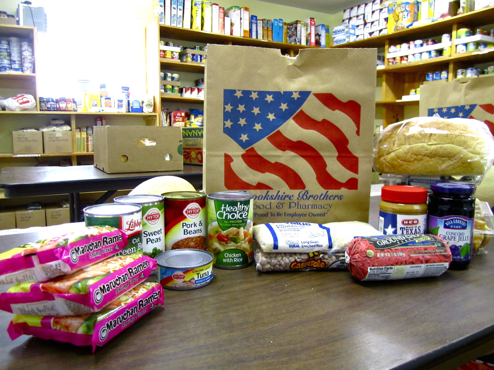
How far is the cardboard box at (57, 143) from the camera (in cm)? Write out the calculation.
Endpoints: (43, 142), (72, 142)
Real size ≈ 31.1 cm
Size in pixels = 72 − 43 = 29 px
Focal length ≈ 340 px
Depth = focal length × real size ÷ size in pixels = 340 × 31.1 ÷ 29 = 364.6 cm
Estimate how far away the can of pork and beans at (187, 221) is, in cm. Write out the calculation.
Endpoints: (185, 191), (185, 248)
Real size ≈ 11.5 cm
Size in pixels = 248 − 191 = 57 px
Depth = focal length × real size ÷ size in pixels = 340 × 11.5 ÷ 57 = 68.6 cm
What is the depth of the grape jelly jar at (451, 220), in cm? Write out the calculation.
Endpoints: (457, 182), (451, 268)
Real size ≈ 17.4 cm
Size in pixels = √((457 − 451)² + (268 − 182)²) = 86 px
Depth = focal length × real size ÷ size in pixels = 340 × 17.4 ÷ 86 = 68.8 cm
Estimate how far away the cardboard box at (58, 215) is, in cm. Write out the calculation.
Endpoints: (45, 214), (69, 214)
Real size ≈ 24.6 cm
Size in pixels = 69 − 45 = 24 px
Depth = focal length × real size ÷ size in pixels = 340 × 24.6 ÷ 24 = 348.5 cm
